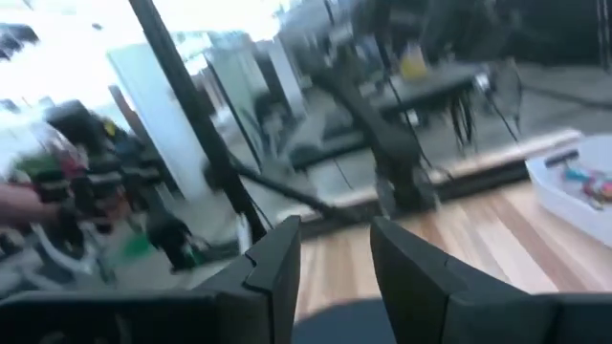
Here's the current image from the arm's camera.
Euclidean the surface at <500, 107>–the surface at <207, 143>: 135 in
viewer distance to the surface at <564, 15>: 134 in
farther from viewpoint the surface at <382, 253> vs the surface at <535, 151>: the surface at <535, 151>
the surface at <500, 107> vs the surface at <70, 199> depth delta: 106 in
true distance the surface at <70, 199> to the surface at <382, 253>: 24 in
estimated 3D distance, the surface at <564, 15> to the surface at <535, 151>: 156 in
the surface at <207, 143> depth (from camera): 26 in
